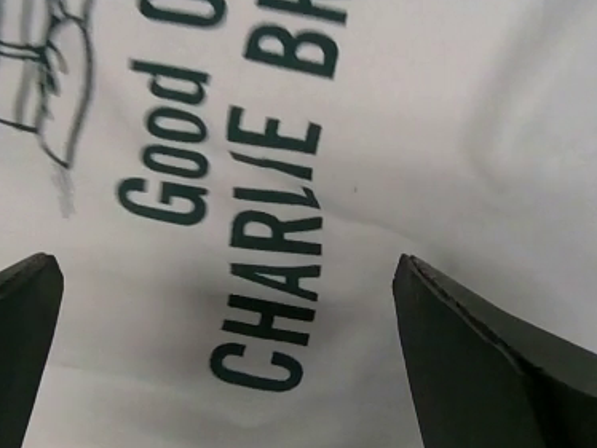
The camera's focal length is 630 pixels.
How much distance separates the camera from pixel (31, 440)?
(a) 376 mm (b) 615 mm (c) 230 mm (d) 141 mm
c
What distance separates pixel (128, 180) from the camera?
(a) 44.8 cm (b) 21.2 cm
b
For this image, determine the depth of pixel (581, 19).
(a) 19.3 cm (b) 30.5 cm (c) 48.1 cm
a
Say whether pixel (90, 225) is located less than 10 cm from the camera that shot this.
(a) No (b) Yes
a
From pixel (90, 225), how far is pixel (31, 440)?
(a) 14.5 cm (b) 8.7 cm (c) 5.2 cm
b
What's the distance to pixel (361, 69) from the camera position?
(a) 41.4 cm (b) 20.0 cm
b
